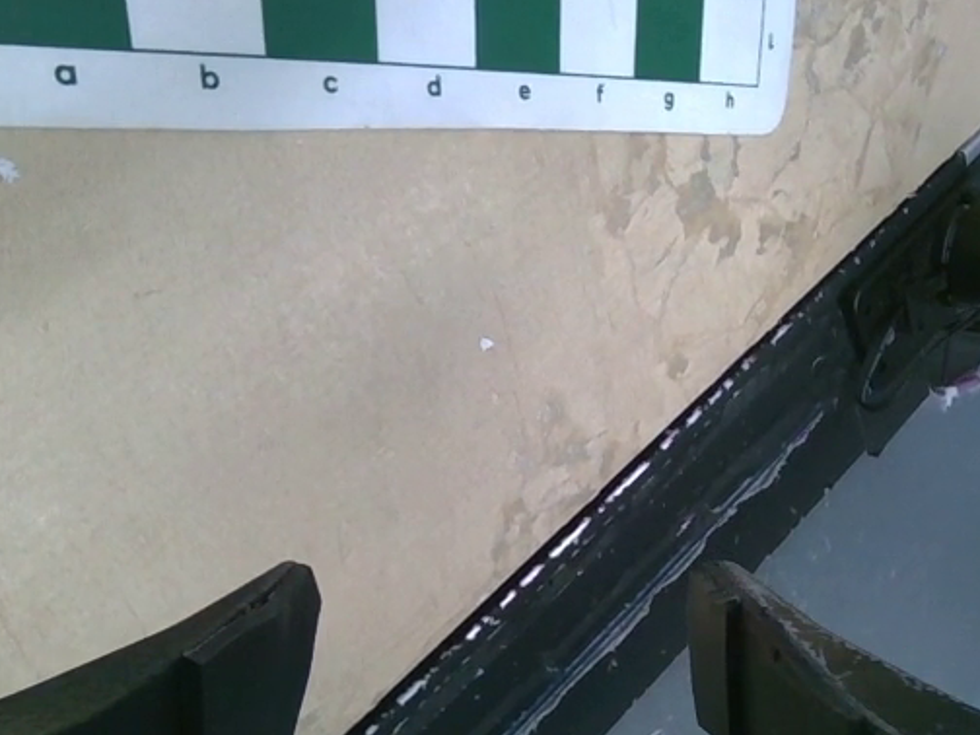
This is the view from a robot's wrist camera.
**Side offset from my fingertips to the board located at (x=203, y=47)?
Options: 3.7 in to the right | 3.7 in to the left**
3.7 in to the left

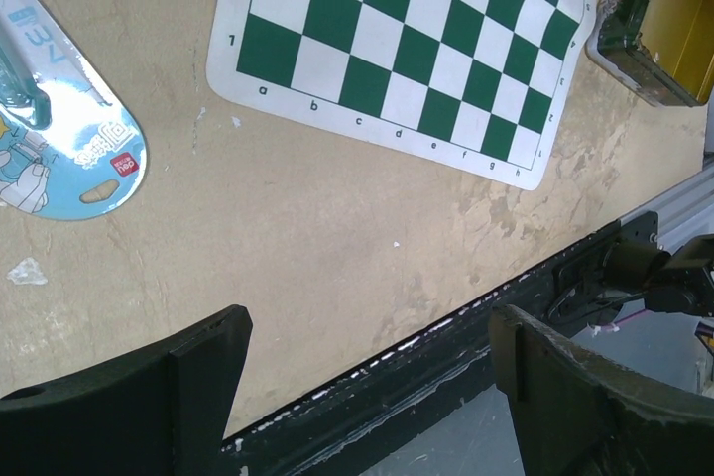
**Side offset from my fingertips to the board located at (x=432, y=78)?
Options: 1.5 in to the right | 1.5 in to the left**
1.5 in to the right

